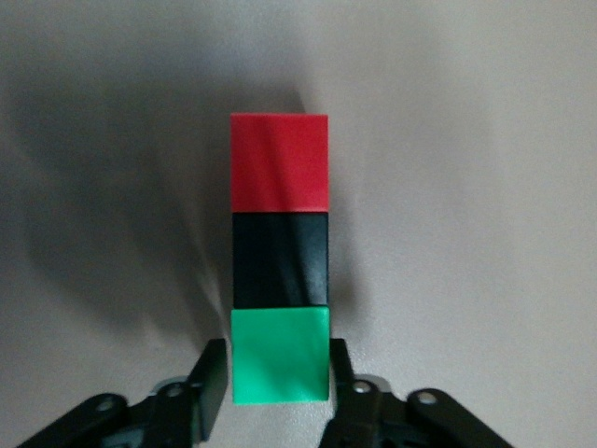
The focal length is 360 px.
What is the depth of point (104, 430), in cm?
10.0
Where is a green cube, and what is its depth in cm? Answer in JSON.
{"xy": [281, 357], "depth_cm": 12.8}
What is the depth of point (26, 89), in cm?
15.2
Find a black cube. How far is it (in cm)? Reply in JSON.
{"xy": [281, 260], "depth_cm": 12.7}
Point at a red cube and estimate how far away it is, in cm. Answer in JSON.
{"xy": [281, 163], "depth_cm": 12.5}
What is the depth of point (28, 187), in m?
0.153
